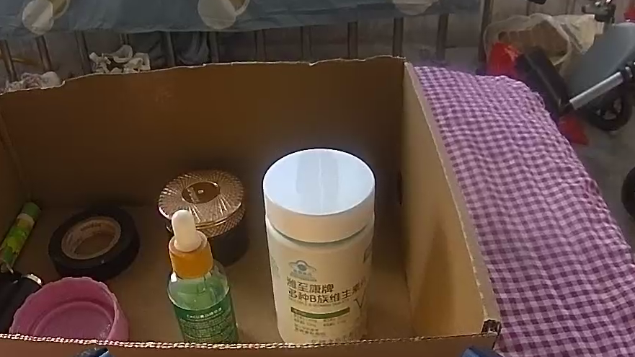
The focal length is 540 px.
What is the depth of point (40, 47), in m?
1.516
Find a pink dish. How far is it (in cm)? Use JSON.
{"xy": [70, 308], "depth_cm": 30.3}
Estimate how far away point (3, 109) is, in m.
0.335
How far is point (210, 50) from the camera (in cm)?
155.4
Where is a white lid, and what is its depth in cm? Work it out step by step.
Pixel: (319, 194)
Opposite edges: (264, 195), (374, 195)
Apparent span = 374 − 264 = 110 px
Physical span ≈ 4.6 cm
Distance = focal length × physical span ÷ apparent span = 540 × 4.6 ÷ 110 = 22.6 cm
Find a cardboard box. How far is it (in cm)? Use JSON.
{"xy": [99, 138], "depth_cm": 35.0}
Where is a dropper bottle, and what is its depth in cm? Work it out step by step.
Pixel: (199, 285)
Opposite edges: (169, 283), (223, 273)
Apparent span = √((223 − 169)² + (283 − 273)²) = 55 px
Physical span ≈ 2.7 cm
Distance = focal length × physical span ÷ apparent span = 540 × 2.7 ÷ 55 = 26.5 cm
